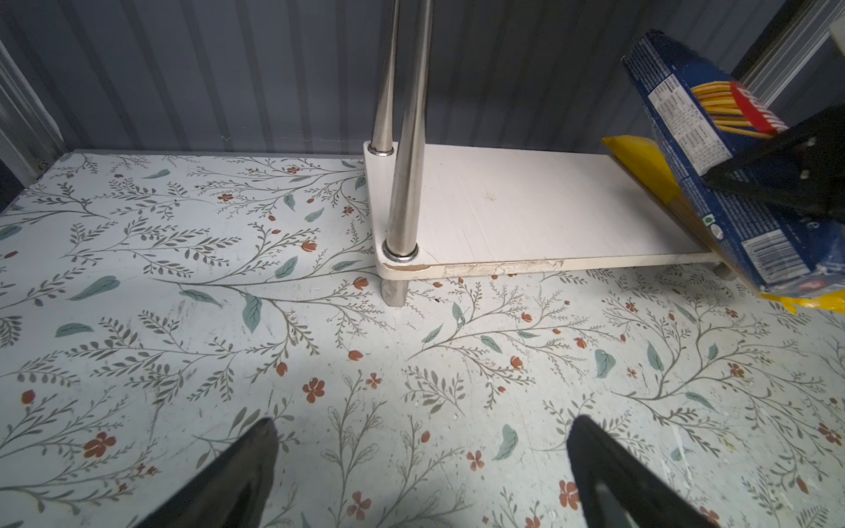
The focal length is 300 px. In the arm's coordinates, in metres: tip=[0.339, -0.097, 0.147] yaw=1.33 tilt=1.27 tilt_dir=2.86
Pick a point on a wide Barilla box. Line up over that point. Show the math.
Wide Barilla box: at (711, 122)
Spot straight below the gripper: (393, 514)
Error right in the picture: about 0.254 m
Error up in the picture: about 0.234 m
Picture right, in the arm's axes = (cos(yaw), sin(yaw)) = (cos(1.33), sin(1.33)) = (0.238, 0.971)
Picture up, in the arm's axes = (-sin(yaw), cos(yaw)) = (-0.971, 0.238)
Move = error right * picture right + error up * picture up = 0.254 * (0.238, 0.971) + 0.234 * (-0.971, 0.238) = (-0.167, 0.302) m
New position = tip + move = (0.339, -0.097) + (-0.167, 0.302) = (0.172, 0.205) m
Length of the move = sqrt((-0.167)^2 + 0.302^2) = 0.345 m
Lined up to begin with (within 0.02 m)? 0.345 >= 0.02, so no
